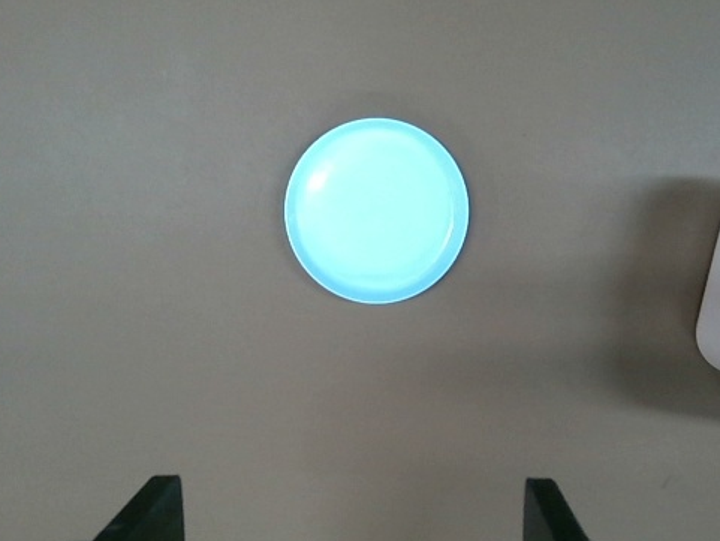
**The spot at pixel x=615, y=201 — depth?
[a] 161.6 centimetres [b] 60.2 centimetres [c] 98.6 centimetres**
b

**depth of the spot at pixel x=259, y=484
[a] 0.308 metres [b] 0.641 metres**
b

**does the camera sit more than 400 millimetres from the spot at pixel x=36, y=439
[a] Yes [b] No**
a

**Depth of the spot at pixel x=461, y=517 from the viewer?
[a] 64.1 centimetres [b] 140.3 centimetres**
a

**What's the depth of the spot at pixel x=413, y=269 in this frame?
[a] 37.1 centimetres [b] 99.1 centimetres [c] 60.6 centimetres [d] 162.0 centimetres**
c

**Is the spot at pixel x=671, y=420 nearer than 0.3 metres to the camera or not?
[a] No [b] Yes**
a

